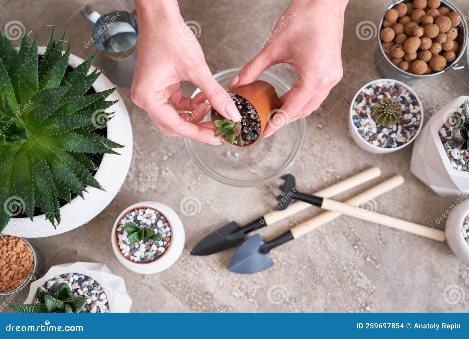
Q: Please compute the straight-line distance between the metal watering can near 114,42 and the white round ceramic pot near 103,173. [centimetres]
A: 20.2
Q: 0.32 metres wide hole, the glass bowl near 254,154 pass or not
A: yes
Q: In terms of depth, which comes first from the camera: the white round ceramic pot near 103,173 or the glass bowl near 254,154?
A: white round ceramic pot
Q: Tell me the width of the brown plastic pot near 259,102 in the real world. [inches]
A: 2.0
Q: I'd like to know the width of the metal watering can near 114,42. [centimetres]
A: 6.5
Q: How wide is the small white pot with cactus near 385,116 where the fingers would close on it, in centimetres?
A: 8.6
